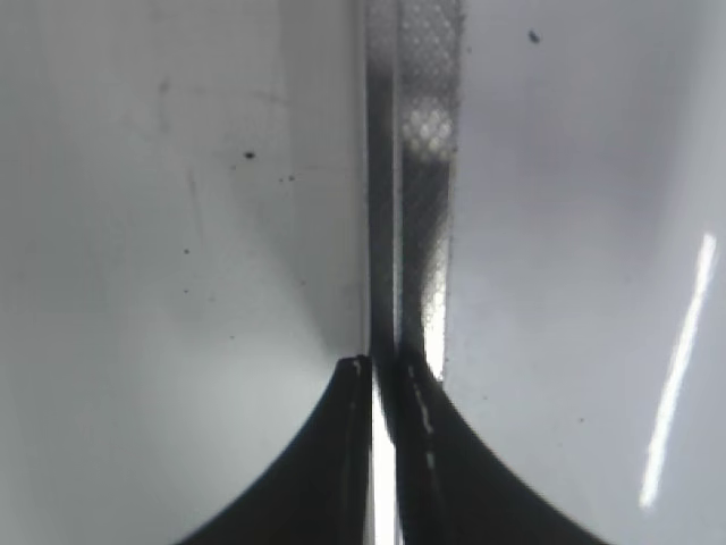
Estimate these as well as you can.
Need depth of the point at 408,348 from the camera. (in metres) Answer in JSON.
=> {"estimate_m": 0.115}
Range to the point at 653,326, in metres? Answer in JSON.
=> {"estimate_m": 0.117}
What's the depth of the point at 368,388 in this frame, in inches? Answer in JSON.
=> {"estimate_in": 4.0}
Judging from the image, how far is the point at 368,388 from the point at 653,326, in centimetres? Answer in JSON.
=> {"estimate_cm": 6.2}
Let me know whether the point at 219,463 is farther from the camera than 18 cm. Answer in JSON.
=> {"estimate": false}
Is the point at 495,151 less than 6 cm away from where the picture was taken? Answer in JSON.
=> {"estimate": false}
